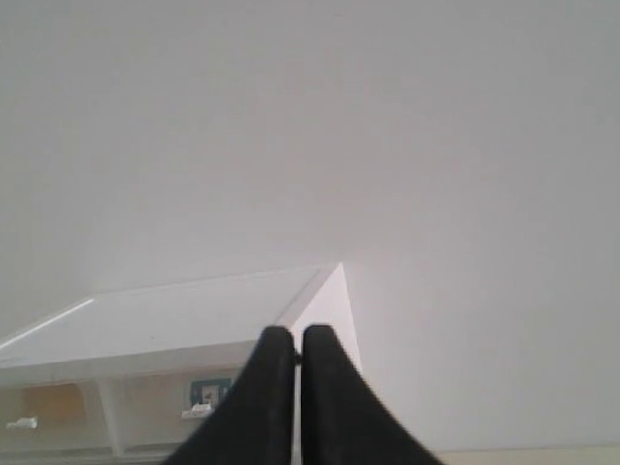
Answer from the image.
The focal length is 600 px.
Between the chest near (159, 317) and the spot at pixel (159, 122), the one more in the foreground is the chest near (159, 317).
The depth of the spot at pixel (394, 459) is 7.3 cm.
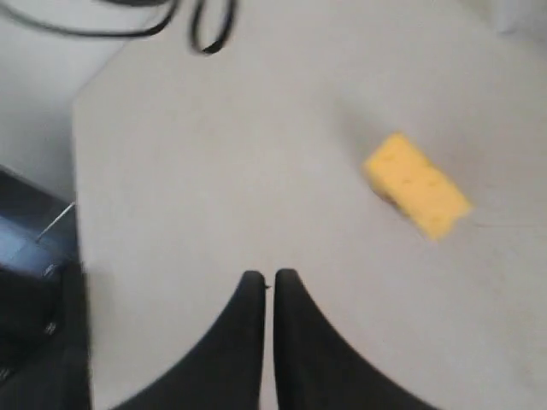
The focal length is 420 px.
Between the spot at pixel (474, 40) and the sponge near (418, 185), the one more in the foreground is the sponge near (418, 185).
The depth of the spot at pixel (511, 26) is 33.7 cm.
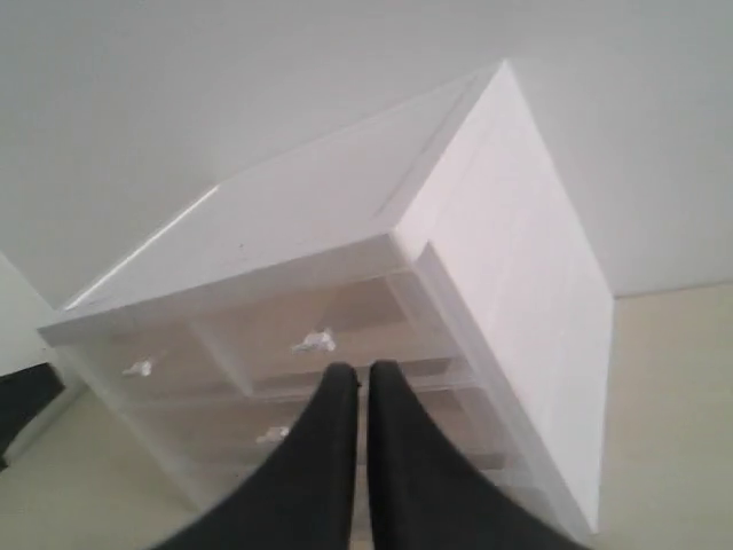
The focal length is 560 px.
Between the spot at pixel (184, 429) and the white-topped chest near (333, 195), the one more in the foreground is the white-topped chest near (333, 195).
The depth of the spot at pixel (620, 130) is 42.0 cm.
